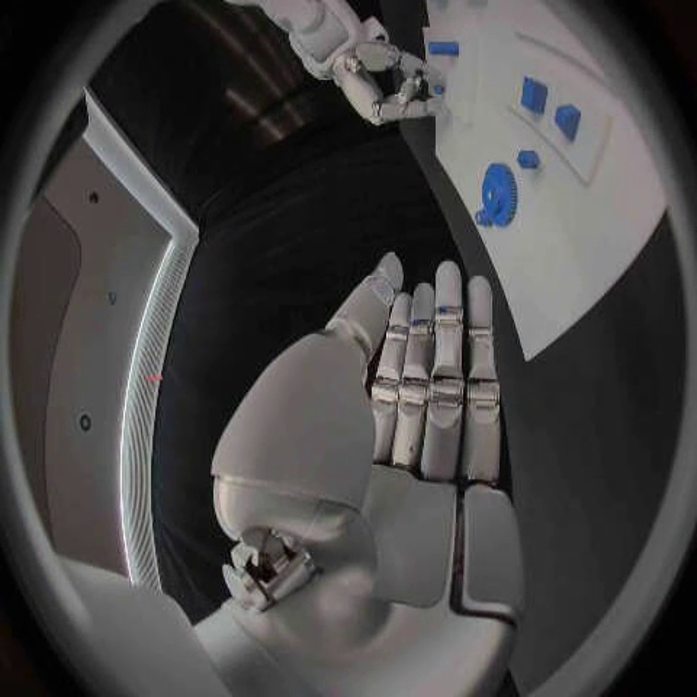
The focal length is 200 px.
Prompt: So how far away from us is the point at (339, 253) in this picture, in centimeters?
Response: It's about 73.8 centimeters away.

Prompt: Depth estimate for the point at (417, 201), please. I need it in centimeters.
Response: Roughly 70.7 centimeters.

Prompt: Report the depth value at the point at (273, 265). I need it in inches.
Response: Somewhere near 33.3 inches.

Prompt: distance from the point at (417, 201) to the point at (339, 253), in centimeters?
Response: Roughly 38.5 centimeters.

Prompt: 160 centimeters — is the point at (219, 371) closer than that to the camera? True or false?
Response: True

